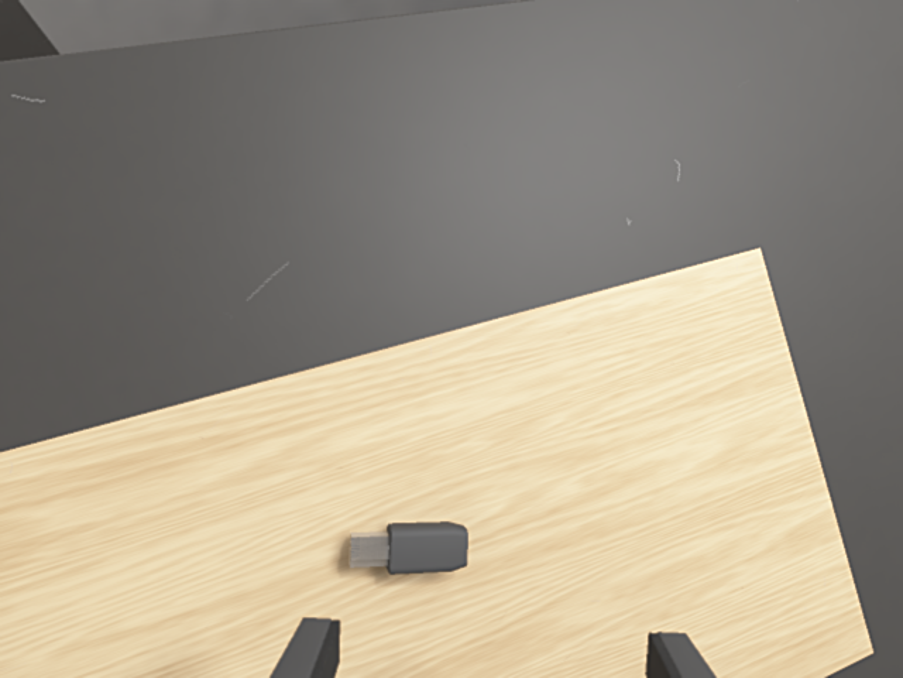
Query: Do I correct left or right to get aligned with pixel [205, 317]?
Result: left
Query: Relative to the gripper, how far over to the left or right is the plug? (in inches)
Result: left by 1.1in
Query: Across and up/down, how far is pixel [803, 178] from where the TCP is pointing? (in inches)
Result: right by 6.6in, then up by 5.5in
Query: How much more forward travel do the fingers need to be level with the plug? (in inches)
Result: 3.1in
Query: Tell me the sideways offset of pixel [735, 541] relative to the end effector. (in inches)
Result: right by 4.8in
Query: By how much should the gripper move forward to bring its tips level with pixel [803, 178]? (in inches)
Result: 7.0in
